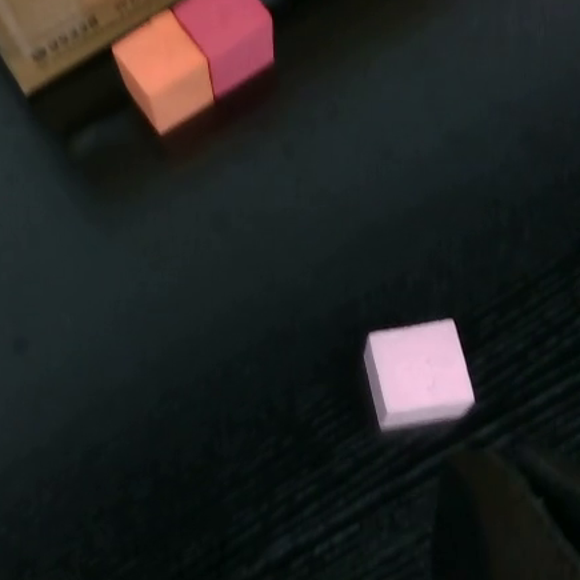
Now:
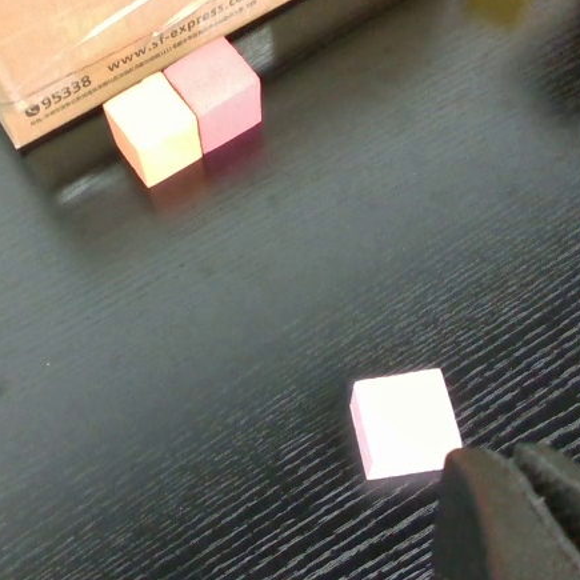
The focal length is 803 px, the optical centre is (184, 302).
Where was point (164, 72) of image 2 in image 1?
[173, 10]
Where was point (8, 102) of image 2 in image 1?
[14, 46]
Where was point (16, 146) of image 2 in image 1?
[25, 92]
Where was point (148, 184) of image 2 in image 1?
[159, 130]
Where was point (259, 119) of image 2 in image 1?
[271, 58]
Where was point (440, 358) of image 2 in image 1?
[453, 308]
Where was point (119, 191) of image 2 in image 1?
[130, 138]
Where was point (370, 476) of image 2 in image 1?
[383, 426]
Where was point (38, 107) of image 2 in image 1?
[44, 50]
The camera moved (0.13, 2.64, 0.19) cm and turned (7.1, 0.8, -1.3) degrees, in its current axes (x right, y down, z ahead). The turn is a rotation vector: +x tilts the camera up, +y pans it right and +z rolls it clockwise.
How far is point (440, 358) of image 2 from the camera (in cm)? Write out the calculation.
Match in image 1: (453, 308)
Lens distortion: small
Corrected for the turn = (453, 308) rotated by (-7.1, -0.8, 1.3) degrees = (442, 414)
Parallax in y = 414 − 358 = 56 px
Pixels from centre = 414 − 302 = 112 px
Depth = (focal length × move down − pixels from centre × move ahead) ÷ parallax = (803 × 2.64 − 112 × 0.19) ÷ 56 = (2119.92 − 21.28) ÷ 56 = 2098.64 ÷ 56 = 37.5 cm
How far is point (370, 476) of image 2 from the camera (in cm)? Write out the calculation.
Match in image 1: (383, 426)
Lens distortion: small
Corrected for the turn = (383, 426) rotated by (-7.1, -0.8, 1.3) degrees = (372, 534)
Parallax in y = 534 − 476 = 58 px
Pixels from centre = 534 − 302 = 232 px
Depth = (focal length × move down − pixels from centre × move ahead) ÷ parallax = (803 × 2.64 − 232 × 0.19) ÷ 58 = (2119.92 − 44.08) ÷ 58 = 2075.84 ÷ 58 = 35.8 cm
